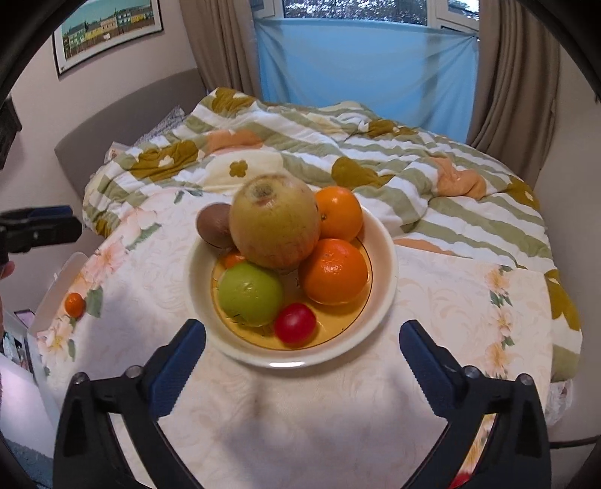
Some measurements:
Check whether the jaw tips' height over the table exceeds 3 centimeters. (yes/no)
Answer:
Yes.
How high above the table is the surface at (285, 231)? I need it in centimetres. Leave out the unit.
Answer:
8.9
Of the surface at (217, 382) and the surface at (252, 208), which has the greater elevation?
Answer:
surface at (252, 208)
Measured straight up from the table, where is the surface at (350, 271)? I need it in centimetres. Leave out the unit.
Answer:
4.6
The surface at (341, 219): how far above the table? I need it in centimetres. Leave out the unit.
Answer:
4.7
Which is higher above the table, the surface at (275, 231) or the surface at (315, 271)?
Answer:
surface at (275, 231)
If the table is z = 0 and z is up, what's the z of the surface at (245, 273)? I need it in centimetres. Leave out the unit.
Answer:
5.6
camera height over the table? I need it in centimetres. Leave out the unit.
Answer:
19.5
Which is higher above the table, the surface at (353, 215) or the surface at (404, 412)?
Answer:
surface at (353, 215)
